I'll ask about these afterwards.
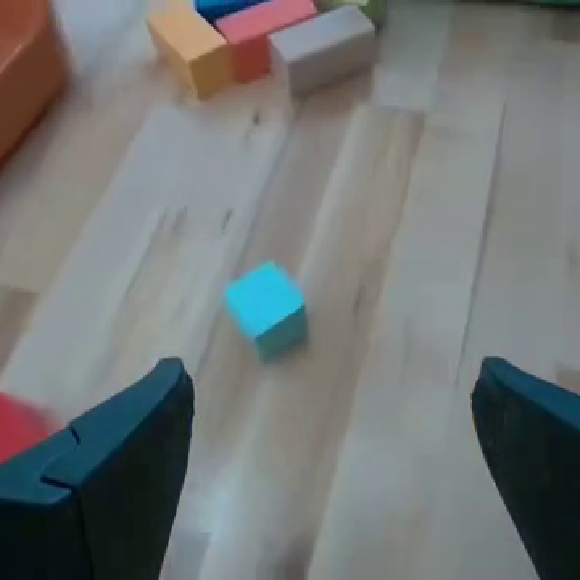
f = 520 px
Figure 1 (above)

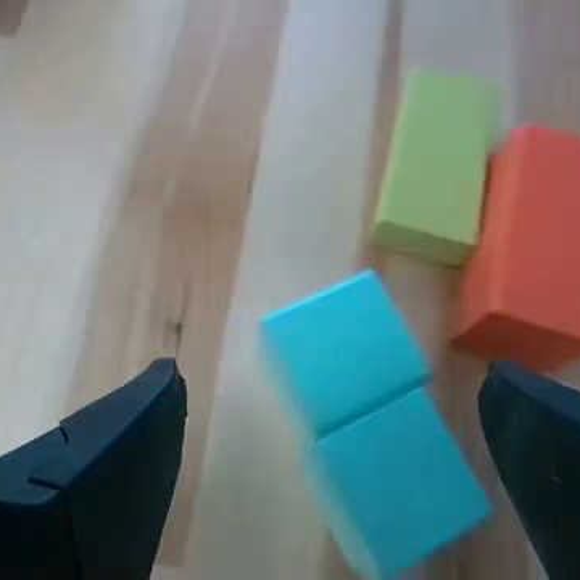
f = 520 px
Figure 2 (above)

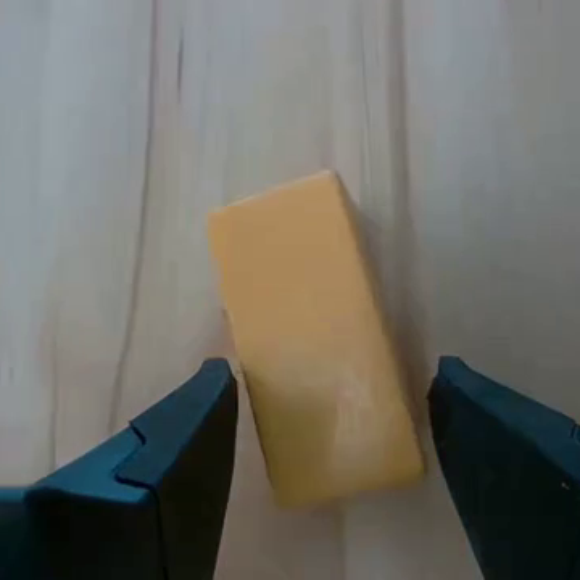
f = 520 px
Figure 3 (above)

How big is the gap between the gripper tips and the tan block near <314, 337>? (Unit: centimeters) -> 1.4 centimeters
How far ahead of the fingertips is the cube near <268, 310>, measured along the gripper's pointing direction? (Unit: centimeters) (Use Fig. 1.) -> 12.7 centimeters
